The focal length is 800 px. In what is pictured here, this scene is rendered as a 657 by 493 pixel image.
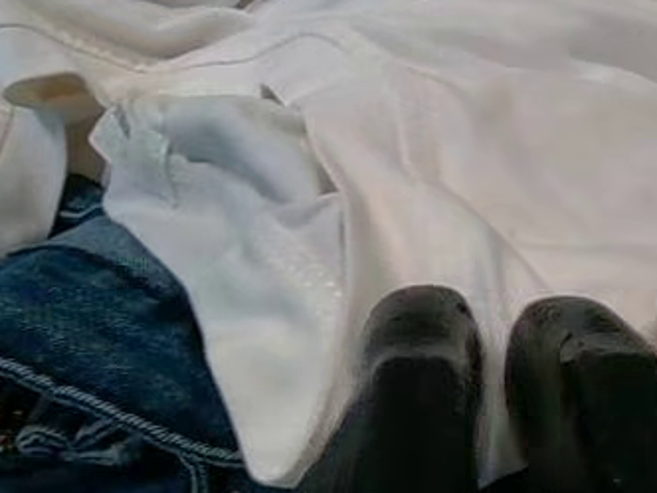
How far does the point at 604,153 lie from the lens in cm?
15.2

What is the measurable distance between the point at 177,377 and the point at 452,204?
0.055 meters

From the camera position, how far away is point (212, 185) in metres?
0.155

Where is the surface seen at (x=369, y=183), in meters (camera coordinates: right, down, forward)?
(0.007, -0.011, 0.135)

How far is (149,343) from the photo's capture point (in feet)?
0.479

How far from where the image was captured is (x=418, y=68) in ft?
0.567

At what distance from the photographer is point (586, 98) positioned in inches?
6.41

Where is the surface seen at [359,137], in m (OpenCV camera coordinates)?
(0.006, -0.020, 0.147)

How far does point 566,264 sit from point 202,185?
0.071m

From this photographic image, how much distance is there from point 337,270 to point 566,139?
62mm

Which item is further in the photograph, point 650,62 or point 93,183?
point 93,183

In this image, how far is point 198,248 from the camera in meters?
0.154

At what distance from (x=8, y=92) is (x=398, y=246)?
0.398 feet

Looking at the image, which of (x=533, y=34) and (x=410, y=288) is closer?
(x=410, y=288)

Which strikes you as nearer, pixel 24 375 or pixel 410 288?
pixel 410 288

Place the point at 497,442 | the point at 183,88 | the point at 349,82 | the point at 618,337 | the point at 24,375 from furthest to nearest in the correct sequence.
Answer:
1. the point at 183,88
2. the point at 349,82
3. the point at 24,375
4. the point at 497,442
5. the point at 618,337

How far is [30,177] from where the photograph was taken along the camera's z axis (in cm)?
21.5

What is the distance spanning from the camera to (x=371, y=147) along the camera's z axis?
0.472 ft

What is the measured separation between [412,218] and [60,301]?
0.214ft

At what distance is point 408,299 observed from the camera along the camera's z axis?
0.101 meters

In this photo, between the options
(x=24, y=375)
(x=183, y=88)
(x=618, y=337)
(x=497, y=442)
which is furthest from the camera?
(x=183, y=88)

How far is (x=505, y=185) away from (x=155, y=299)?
0.068 meters

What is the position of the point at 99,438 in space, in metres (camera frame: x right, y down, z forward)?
(-0.039, 0.033, 0.143)
